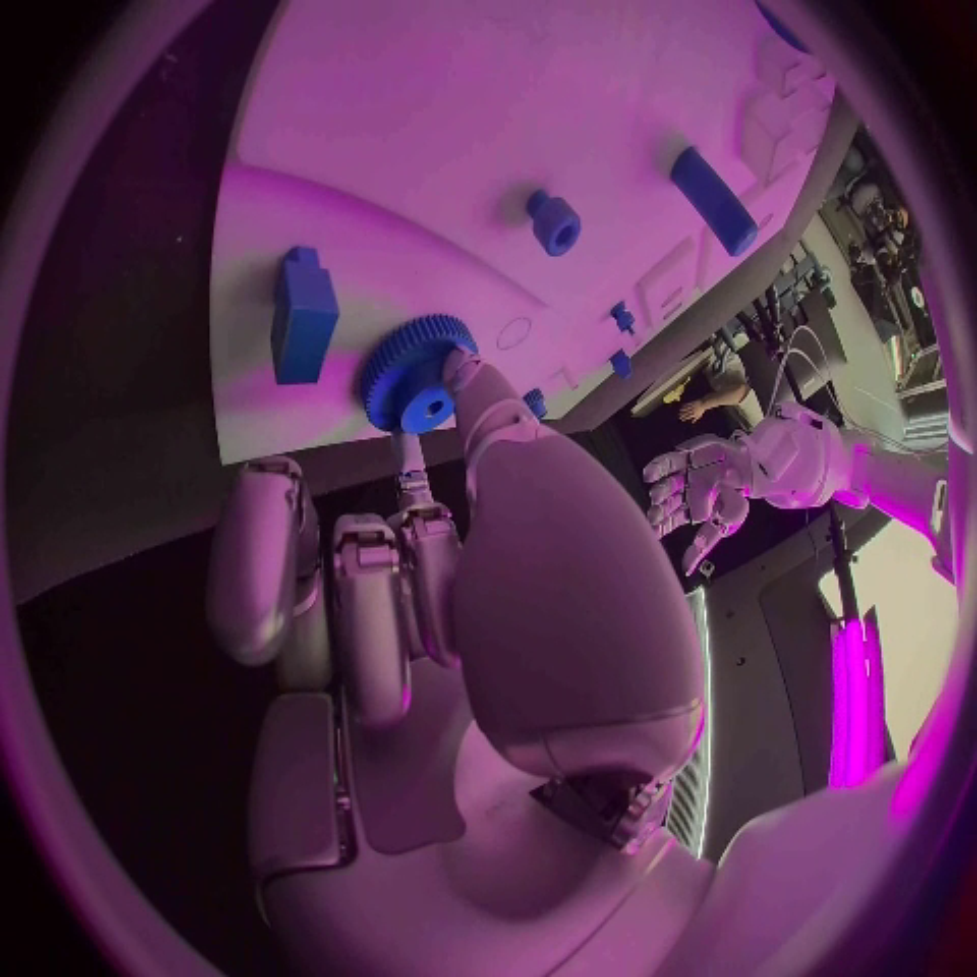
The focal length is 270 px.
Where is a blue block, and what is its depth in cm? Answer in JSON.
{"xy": [308, 314], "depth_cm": 4.9}
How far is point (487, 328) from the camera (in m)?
0.13
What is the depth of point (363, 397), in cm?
11.2
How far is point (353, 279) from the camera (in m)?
0.07
